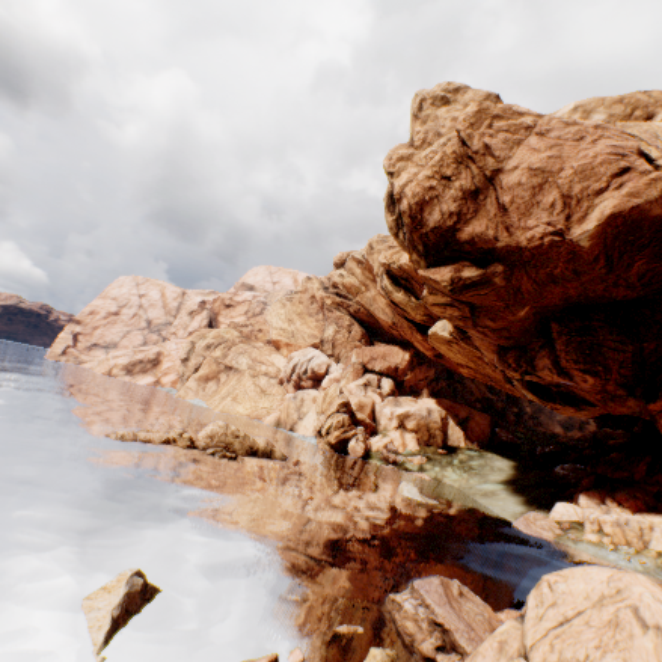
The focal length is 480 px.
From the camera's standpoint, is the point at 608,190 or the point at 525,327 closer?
the point at 608,190

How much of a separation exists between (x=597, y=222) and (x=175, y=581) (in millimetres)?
31691

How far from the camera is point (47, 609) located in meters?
14.2

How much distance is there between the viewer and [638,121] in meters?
43.5

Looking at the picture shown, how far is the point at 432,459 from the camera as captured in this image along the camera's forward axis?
207ft

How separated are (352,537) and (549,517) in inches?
934

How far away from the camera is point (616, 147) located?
1336 inches

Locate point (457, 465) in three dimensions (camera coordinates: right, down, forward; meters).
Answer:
(15.55, 16.43, 61.87)

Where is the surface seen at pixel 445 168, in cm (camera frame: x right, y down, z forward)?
(906, -1308, 3836)

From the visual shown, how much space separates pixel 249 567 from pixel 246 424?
5108cm

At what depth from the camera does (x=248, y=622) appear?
1627cm

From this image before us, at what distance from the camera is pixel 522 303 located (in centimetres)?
3926

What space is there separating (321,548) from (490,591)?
332 inches

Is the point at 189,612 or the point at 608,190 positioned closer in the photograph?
the point at 189,612

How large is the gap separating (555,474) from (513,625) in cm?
4829

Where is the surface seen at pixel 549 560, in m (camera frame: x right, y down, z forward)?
(14.24, 14.90, 33.39)

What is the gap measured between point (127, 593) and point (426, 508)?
2973 centimetres

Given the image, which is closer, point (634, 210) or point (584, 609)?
point (584, 609)

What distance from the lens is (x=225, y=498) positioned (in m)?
30.1

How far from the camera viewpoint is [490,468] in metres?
61.0

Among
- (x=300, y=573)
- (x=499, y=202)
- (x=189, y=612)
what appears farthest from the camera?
(x=499, y=202)

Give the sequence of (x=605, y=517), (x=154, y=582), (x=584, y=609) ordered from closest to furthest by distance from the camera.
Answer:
(x=584, y=609) → (x=154, y=582) → (x=605, y=517)

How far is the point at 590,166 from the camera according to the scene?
33199mm
